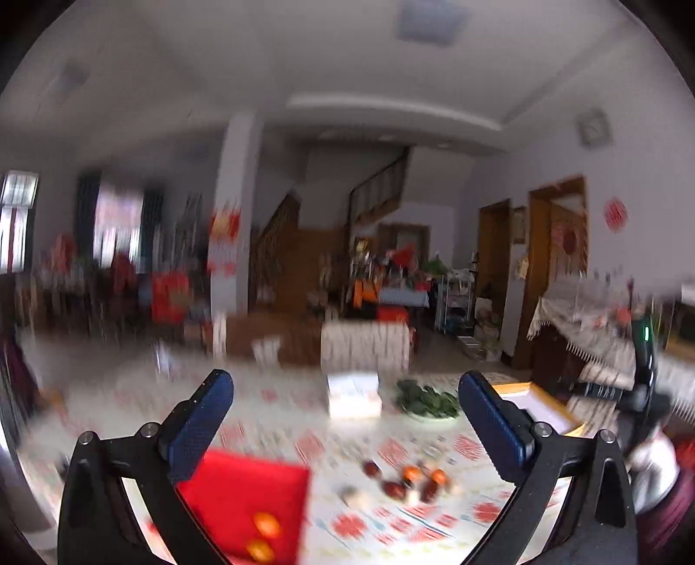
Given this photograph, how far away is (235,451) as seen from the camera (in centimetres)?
46.2

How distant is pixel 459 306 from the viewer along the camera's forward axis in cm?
408.1

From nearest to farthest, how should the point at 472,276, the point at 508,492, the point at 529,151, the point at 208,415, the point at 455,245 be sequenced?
1. the point at 208,415
2. the point at 508,492
3. the point at 529,151
4. the point at 472,276
5. the point at 455,245

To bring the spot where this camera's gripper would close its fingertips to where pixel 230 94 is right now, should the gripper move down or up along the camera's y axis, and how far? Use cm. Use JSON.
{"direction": "up", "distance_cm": 204.8}

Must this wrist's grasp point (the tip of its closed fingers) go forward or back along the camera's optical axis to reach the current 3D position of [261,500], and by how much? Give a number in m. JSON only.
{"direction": "forward", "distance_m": 0.209}

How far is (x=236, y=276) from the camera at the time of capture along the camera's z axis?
267.1 centimetres

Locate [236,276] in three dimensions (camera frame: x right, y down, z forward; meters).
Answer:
(-1.172, -0.181, 2.691)

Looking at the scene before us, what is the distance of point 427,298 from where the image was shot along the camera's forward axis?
316.3 centimetres

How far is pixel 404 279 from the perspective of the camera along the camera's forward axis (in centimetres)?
333.8

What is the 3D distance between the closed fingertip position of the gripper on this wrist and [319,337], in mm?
1072

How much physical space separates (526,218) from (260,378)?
10.626ft

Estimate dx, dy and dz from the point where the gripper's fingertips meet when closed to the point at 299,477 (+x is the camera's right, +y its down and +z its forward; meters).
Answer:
(-0.088, 0.314, 0.282)

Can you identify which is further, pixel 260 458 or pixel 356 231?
pixel 356 231

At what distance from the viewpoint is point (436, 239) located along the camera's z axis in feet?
16.540

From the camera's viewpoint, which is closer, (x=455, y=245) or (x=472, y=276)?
(x=472, y=276)

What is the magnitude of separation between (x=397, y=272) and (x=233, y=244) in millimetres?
2065

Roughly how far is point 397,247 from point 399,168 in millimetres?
1626

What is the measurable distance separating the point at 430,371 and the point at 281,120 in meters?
3.410

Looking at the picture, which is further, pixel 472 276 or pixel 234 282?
pixel 472 276

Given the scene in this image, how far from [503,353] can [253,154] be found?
3.943 m

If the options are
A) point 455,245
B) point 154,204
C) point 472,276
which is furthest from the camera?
point 154,204

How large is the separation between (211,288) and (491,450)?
301.8 centimetres

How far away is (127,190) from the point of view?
14.438 feet

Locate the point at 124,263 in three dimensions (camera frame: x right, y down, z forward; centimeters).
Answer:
(-292.8, -39.4, 259.7)

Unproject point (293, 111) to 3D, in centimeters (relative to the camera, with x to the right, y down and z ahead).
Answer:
(-60.6, -207.0, 249.8)

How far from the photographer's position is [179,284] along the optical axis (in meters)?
2.540

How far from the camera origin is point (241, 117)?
244.7 centimetres
